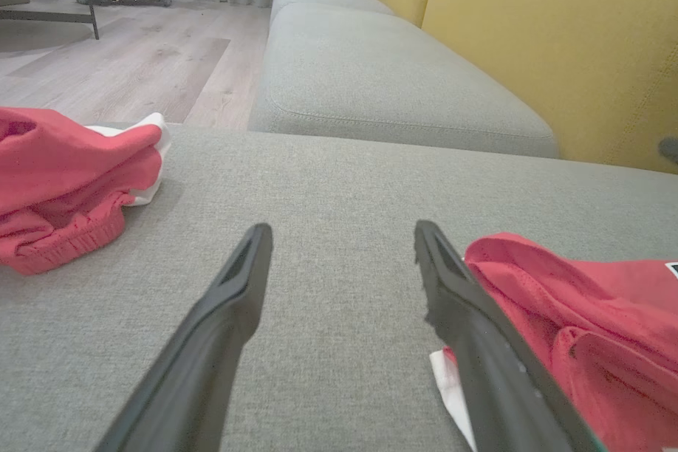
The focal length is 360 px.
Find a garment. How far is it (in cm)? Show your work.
Location: (7, 185)
Opposite edges: (18, 108), (18, 271)
Size in pixels = 271 - 108 = 163 px
Actual size: about 9.1 cm
Depth = focal length * actual size / size in pixels = 360 * 9.1 / 163 = 20.1 cm
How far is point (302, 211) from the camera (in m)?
0.283
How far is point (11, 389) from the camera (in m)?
0.157
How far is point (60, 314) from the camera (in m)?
0.190
